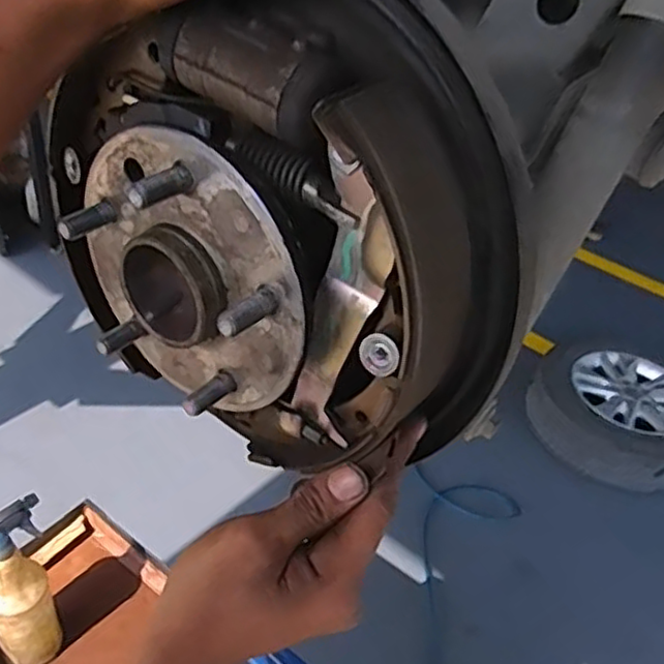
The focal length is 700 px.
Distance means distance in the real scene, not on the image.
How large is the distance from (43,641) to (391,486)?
0.736 metres

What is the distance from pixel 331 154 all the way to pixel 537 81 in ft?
1.078

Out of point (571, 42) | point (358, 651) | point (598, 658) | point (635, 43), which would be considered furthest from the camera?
point (358, 651)

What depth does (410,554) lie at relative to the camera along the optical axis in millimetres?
2083

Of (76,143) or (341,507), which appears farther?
(76,143)

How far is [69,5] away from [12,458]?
210.7cm

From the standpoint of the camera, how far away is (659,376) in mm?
2664

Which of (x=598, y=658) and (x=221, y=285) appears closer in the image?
(x=221, y=285)

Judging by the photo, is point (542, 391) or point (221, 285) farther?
point (542, 391)

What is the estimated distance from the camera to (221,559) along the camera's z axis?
12.44 inches

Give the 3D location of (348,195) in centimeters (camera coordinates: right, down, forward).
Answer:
(0.5, -5.7, 31.2)

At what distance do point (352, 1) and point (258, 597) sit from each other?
27.0 centimetres

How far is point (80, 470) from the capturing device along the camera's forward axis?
2107 millimetres

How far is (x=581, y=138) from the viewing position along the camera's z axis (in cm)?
46.6

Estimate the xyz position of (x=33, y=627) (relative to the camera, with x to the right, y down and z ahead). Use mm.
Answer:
(-381, 377, 819)

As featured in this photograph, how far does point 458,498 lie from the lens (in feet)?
7.101

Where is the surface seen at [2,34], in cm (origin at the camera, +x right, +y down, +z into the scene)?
(-13.1, -11.6, 27.4)

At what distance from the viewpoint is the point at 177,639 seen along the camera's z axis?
0.317 meters

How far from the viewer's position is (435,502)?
2151mm

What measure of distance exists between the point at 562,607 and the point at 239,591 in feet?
6.160

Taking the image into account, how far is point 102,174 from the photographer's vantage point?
353 millimetres

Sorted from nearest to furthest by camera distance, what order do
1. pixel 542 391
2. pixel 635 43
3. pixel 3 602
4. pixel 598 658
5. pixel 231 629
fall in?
pixel 231 629
pixel 635 43
pixel 3 602
pixel 598 658
pixel 542 391

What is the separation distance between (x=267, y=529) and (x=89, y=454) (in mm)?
2000
